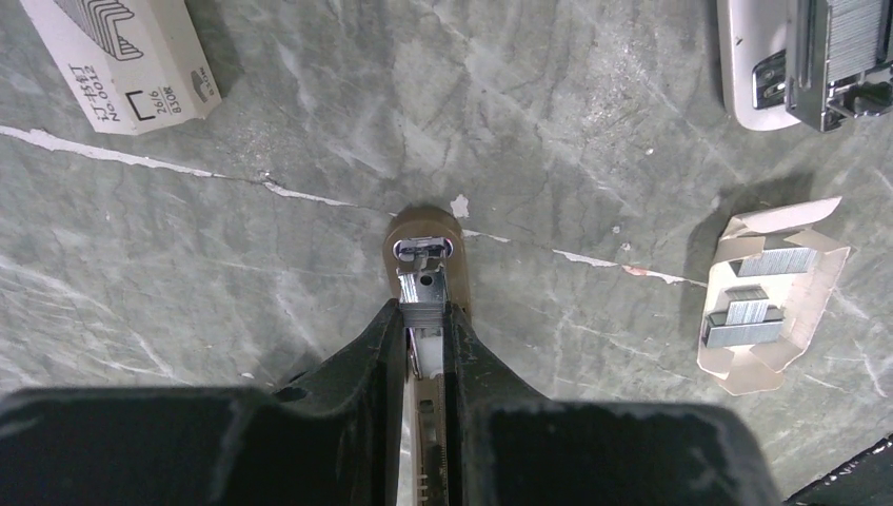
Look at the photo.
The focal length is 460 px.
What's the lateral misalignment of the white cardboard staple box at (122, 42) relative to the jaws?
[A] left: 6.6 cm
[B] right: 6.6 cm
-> [A]
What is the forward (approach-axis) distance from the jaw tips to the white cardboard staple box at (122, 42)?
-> 1.8 cm.
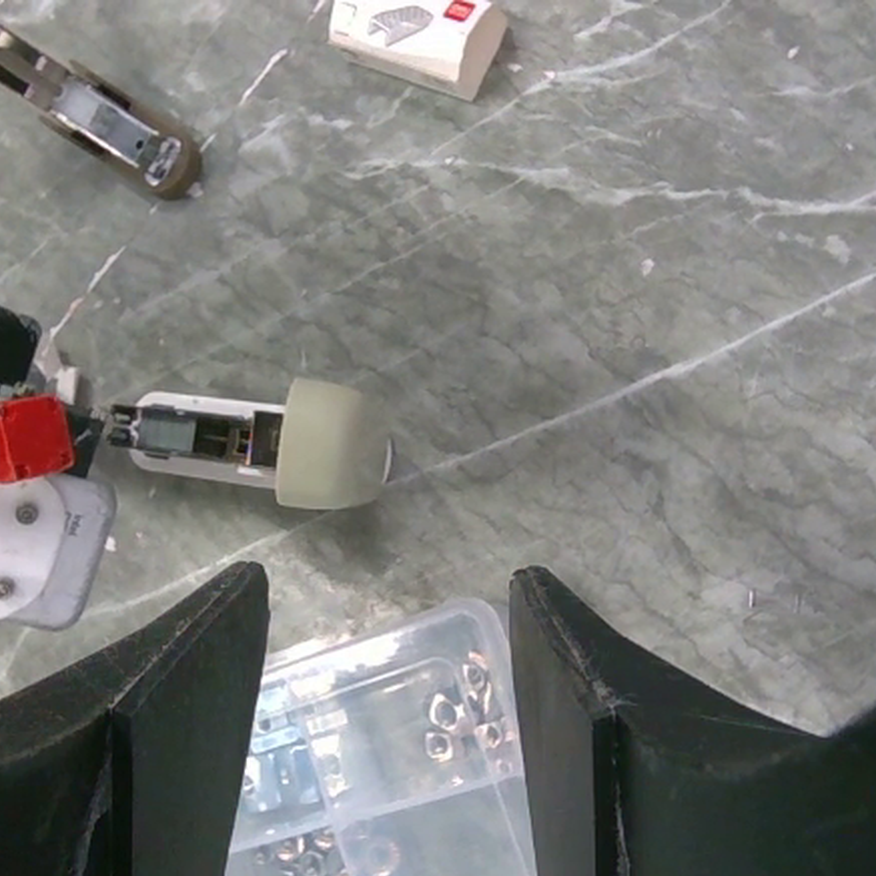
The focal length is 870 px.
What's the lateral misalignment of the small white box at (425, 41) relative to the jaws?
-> Right: 0.7 cm.
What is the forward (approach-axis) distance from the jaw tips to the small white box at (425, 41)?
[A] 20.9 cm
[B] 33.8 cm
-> [A]
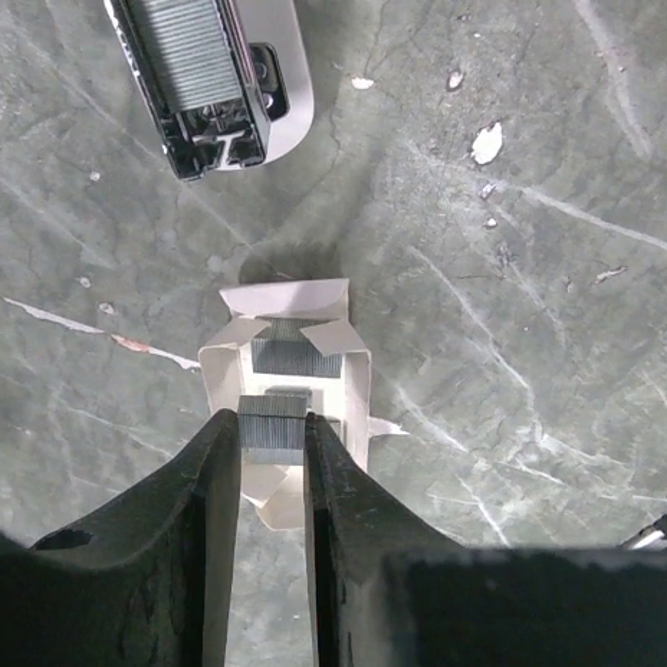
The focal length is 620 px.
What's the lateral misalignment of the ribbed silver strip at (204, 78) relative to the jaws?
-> Left: 0.8 cm.
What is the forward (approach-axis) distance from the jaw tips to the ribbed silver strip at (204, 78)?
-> 0.8 cm.
